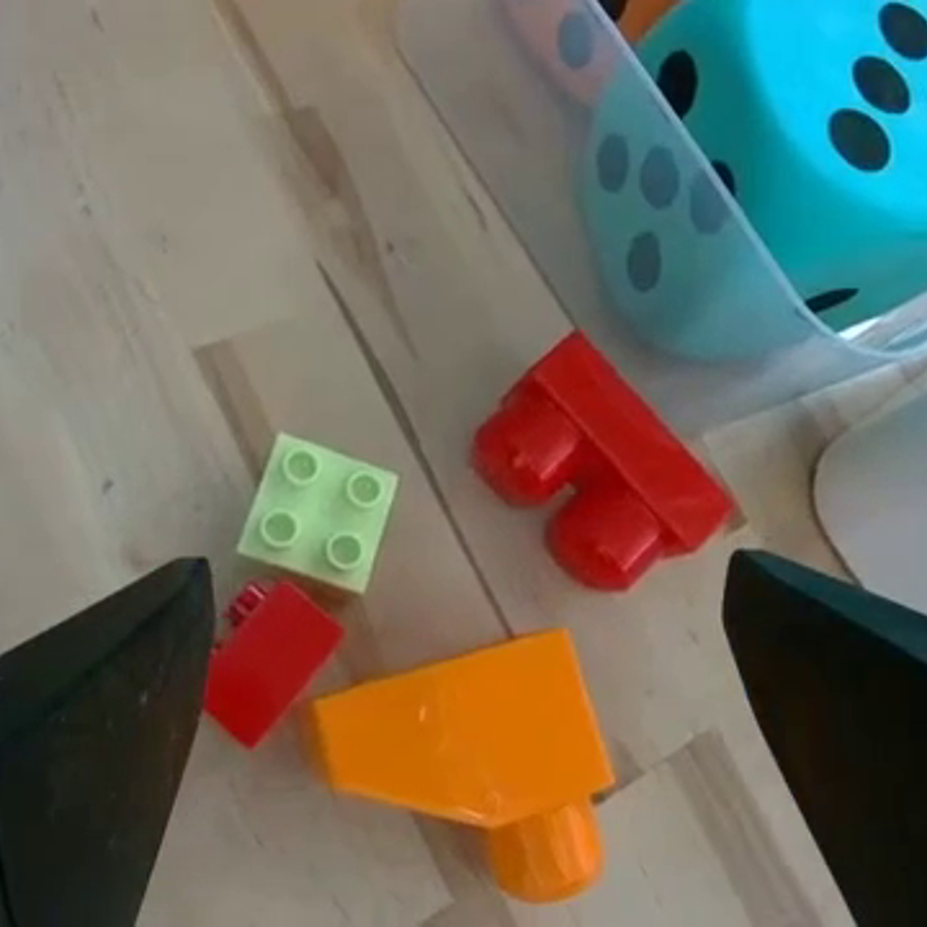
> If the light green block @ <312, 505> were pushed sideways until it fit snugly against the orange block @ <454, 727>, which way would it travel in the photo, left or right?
right
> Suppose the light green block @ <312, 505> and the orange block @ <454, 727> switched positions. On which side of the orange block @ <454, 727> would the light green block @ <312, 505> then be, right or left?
right
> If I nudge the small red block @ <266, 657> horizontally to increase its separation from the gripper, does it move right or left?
left
